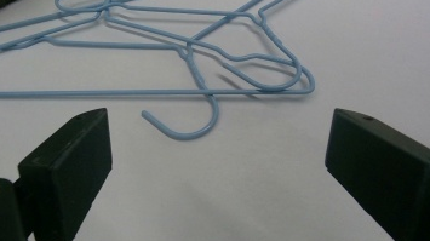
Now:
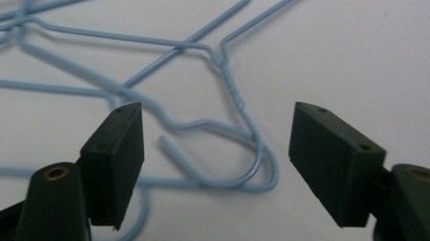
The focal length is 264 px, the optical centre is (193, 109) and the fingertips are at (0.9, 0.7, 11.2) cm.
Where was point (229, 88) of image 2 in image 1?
[269, 35]
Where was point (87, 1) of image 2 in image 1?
out of view
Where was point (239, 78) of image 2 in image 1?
[274, 31]
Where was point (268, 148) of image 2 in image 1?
[305, 68]
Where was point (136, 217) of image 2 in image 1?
[209, 117]
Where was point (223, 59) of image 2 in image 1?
[262, 20]
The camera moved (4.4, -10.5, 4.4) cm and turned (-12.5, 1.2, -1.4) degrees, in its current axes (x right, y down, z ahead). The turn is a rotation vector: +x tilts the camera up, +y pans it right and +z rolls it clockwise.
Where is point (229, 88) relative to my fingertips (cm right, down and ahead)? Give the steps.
In image 1: (269, 35)
Lens distortion: small
Corrected for the turn = (269, 35) rotated by (12.5, -1.2, 1.4) degrees = (272, -30)
Shift in y = -30 − 88 = -118 px
Pixels from centre = -30 − 109 = -139 px
Depth = (focal length × move down − pixels from centre × move ahead) / shift = (264 × (-10.5) − (-139) × 4.4) / (-118) = (-2772 − (-611.6)) / (-118) = -2160.4 / (-118) = 18.3 cm
Right of the camera = (x − centre x) × depth / focal length = (229 − 193) × 18.3 / 264 = 2.5 cm
Down from the camera = (y − centre y) × depth / focal length = (88 − 109) × 18.3 / 264 = -1.5 cm
From the fingertips = (right, down, depth) − fingertips = (2.5, -1.5, 18.3) − (0.9, 0.7, 11.2) = (1.6, -2.2, 7.1) cm
Between the fingers? no
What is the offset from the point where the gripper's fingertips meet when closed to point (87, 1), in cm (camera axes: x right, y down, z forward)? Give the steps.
In image 1: out of view, so can't triangulate
Estimated depth ≈ 22.7 cm
Right of the camera = (x − centre x) × depth / focal length = (87 − 193) × 22.7 / 264 = -9.1 cm
Down from the camera = (y − centre y) × depth / focal length = (1 − 109) × 22.7 / 264 = -9.3 cm
From the fingertips = (right, down, depth) − fingertips = (-9.1, -9.3, 22.7) − (0.9, 0.7, 11.2) = (-10.0, -10.0, 11.5) cm
Between the fingers? no
